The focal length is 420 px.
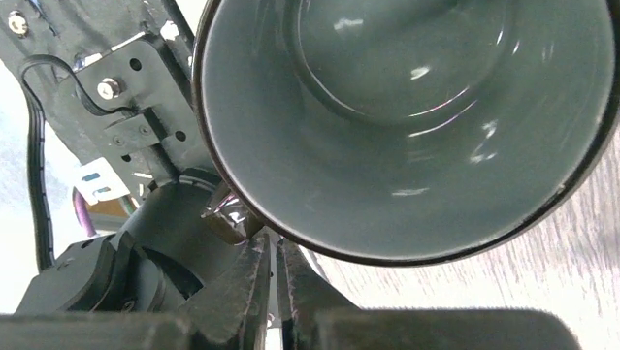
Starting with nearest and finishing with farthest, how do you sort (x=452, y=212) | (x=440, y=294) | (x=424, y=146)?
(x=452, y=212)
(x=424, y=146)
(x=440, y=294)

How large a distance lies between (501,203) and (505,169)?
11mm

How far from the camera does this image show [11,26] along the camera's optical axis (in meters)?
0.199

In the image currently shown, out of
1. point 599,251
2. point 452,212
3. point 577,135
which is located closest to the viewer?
point 577,135

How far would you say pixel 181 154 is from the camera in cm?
22.0

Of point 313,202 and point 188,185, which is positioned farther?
point 188,185

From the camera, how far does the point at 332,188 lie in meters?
0.133

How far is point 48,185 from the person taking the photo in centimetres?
26.2

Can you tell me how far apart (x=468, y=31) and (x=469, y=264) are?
131 mm

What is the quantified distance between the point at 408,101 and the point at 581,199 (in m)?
0.102

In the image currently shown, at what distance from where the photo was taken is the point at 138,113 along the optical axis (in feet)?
0.694

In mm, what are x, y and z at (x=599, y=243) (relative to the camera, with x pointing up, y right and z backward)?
(-34, 140, -211)

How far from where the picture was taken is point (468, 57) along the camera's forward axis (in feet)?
0.510

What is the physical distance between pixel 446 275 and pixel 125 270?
0.573ft

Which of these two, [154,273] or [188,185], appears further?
[188,185]

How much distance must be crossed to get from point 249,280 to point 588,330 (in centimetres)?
23.2

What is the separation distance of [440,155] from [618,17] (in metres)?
0.067

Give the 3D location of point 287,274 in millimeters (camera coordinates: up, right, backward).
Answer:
(-25, -6, -103)

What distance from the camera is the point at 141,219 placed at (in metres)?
0.190

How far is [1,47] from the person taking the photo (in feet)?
0.689

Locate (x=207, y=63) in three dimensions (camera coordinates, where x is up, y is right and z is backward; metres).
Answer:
(0.026, -0.025, -0.099)

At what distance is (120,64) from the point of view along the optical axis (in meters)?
0.199

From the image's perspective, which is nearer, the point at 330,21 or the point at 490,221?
the point at 490,221
